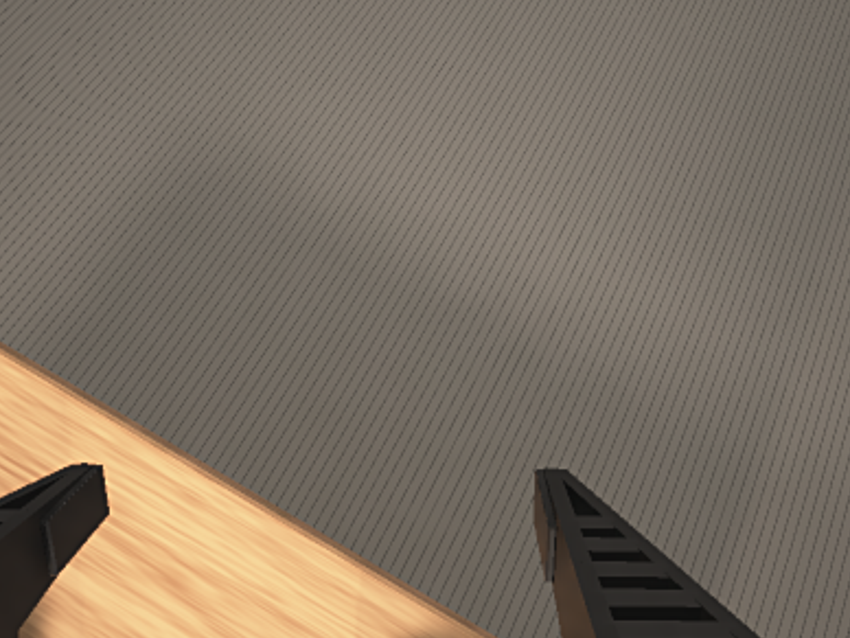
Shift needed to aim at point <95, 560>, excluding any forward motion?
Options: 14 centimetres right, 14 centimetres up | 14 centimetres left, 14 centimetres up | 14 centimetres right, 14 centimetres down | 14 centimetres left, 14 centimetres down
14 centimetres left, 14 centimetres down

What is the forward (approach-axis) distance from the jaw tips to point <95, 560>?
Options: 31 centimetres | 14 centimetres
14 centimetres

